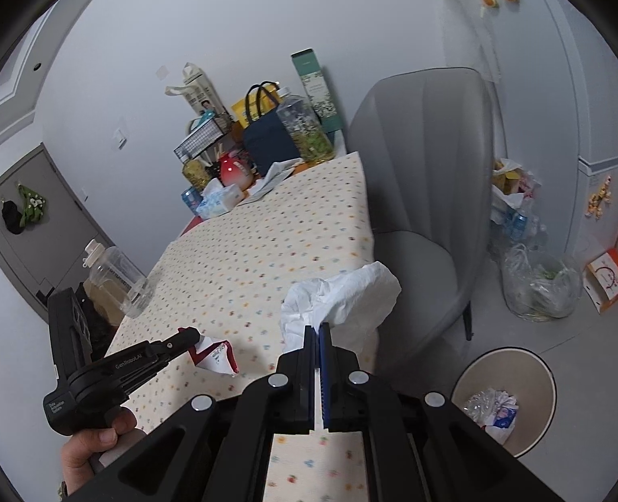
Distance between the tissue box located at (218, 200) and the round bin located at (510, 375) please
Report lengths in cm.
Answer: 90.2 centimeters.
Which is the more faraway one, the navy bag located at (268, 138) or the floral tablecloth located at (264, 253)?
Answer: The navy bag.
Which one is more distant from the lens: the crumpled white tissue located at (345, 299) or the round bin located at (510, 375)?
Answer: The round bin.
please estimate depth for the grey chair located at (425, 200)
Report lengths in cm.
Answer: 61.4 centimeters.
